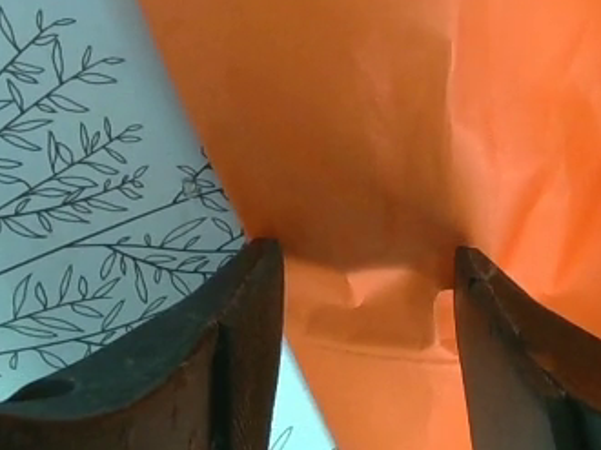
Quick one: depth of the point at (44, 166), in mm? A rough figure will do. Number only.
129
Tell me if the point at (128, 306) is nearer to the camera than 90 millimetres. True or false?
false
Quick sanity check: the point at (91, 66) more than 200 millimetres out from the camera? True or false?
false
